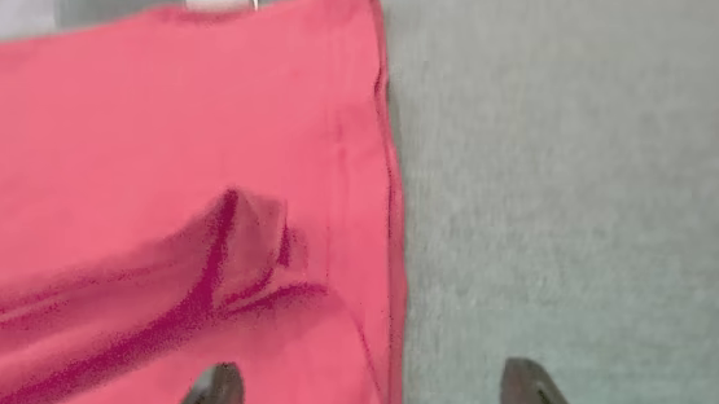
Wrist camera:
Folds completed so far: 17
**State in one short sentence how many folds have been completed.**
17 folds have been completed so far.

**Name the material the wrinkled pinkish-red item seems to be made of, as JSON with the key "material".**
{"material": "fabric"}

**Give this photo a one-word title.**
Cloth

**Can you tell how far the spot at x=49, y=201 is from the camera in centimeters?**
19.7 cm

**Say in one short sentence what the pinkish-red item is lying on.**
The pinkish-red cloth is lying on a grey-green surface.

